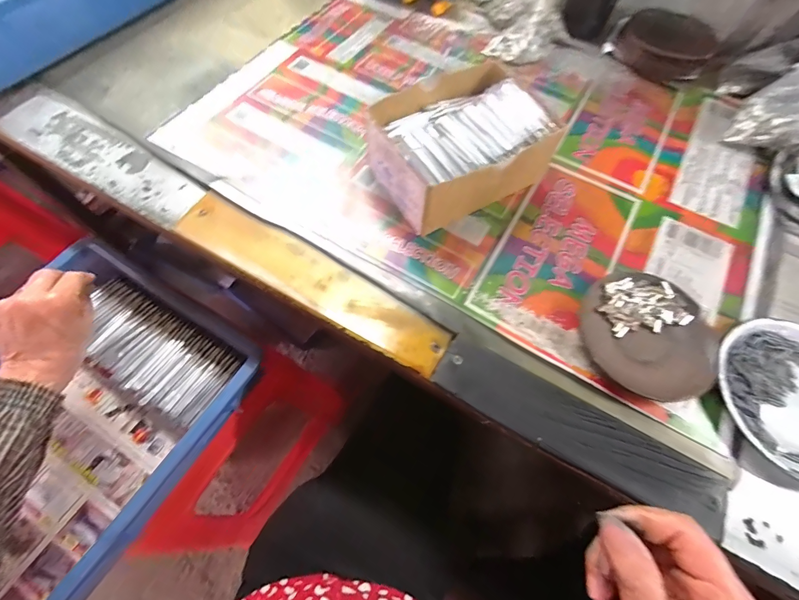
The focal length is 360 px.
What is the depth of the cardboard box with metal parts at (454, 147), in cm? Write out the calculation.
Opposite edges: (378, 182), (541, 105)
Real size: about 18.7 cm
Size in pixels = sqrt((541 - 378)^2 + (182 - 105)^2) = 180 px
Distance from the camera = focal length * real size / size in pixels = 360 * 18.7 / 180 = 37.4 cm
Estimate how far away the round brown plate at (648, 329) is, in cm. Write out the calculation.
Opposite edges: (578, 335), (718, 336)
Real size: about 12.3 cm
Size in pixels = sqrt((718 - 578)^2 + (336 - 335)^2) = 140 px
Distance from the camera = focal length * real size / size in pixels = 360 * 12.3 / 140 = 31.6 cm
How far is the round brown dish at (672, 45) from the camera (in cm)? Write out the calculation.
Opposite edges: (614, 44), (719, 44)
Real size: about 14.3 cm
Size in pixels = 719 - 614 = 105 px
Distance from the camera = focal length * real size / size in pixels = 360 * 14.3 / 105 = 49.0 cm
